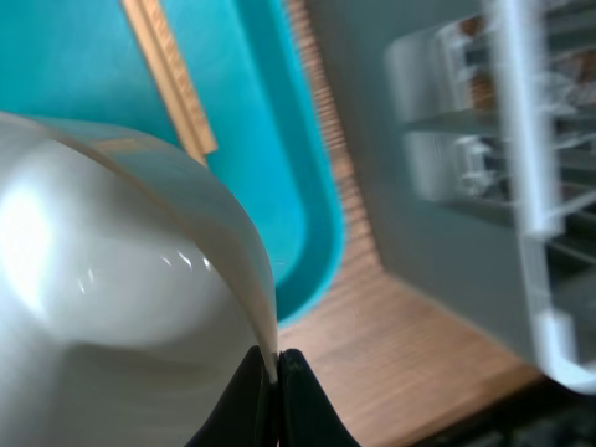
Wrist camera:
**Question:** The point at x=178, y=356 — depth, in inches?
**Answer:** approximately 5.7in

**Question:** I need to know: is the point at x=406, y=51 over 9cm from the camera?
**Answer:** yes

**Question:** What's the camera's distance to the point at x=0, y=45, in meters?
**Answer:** approximately 0.145m

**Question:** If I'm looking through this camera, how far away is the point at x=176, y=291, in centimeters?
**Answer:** approximately 14.5cm

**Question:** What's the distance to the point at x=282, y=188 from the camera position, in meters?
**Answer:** approximately 0.195m

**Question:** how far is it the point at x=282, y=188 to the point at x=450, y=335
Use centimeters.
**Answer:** approximately 14.7cm

